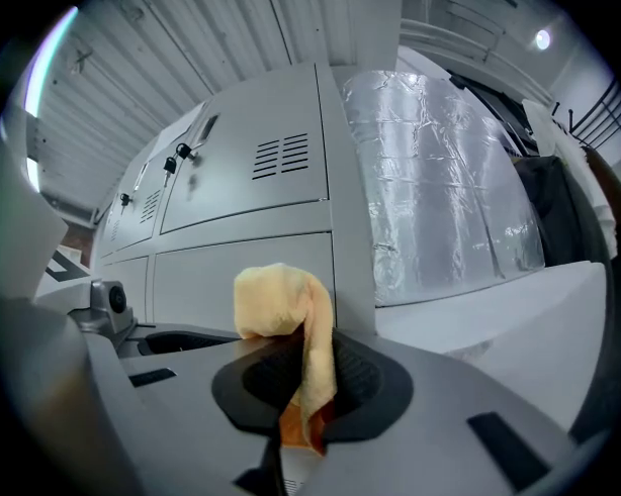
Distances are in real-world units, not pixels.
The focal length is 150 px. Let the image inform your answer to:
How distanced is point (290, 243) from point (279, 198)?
0.164 feet

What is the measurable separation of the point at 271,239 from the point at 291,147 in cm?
11.4

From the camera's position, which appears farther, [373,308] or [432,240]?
[432,240]

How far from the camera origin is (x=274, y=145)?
0.170m

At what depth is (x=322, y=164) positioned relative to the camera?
14.7 centimetres

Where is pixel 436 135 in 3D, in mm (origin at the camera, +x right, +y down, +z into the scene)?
(249, -227, 211)

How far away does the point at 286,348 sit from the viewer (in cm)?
8.0

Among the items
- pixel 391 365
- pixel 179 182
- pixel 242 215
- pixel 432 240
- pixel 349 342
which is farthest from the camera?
pixel 179 182

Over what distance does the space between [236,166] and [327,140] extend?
0.118m

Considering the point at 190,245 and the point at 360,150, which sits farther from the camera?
the point at 360,150

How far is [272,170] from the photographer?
15.9 centimetres

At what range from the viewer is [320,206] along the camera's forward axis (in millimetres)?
136

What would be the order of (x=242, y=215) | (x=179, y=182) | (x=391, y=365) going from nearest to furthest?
(x=391, y=365) → (x=242, y=215) → (x=179, y=182)

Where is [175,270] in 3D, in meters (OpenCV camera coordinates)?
(-0.174, 0.028, 0.160)

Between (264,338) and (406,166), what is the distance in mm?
294

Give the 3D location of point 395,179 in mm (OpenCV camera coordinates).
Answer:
(132, -108, 208)

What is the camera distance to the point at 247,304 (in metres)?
0.082

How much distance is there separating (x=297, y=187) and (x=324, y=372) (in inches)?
6.20

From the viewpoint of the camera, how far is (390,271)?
7.12 inches

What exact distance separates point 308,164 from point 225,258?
131 mm

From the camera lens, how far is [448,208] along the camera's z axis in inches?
7.11

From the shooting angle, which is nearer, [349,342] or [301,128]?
[349,342]

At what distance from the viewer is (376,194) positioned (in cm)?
20.9
